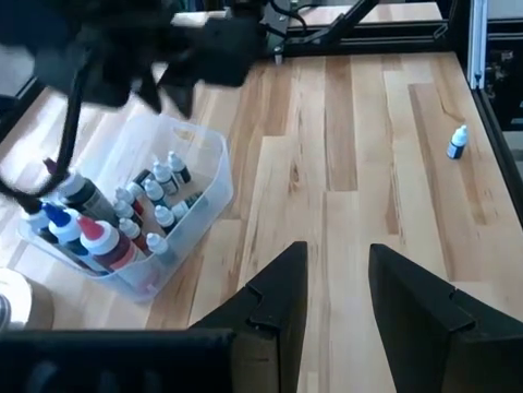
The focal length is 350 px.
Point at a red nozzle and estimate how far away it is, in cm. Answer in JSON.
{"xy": [93, 229], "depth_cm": 31.5}
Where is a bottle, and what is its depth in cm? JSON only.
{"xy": [458, 142], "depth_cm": 45.8}
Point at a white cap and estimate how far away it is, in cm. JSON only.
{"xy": [162, 213], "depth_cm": 39.6}
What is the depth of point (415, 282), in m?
0.08
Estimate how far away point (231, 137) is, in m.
0.53
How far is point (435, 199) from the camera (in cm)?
44.1
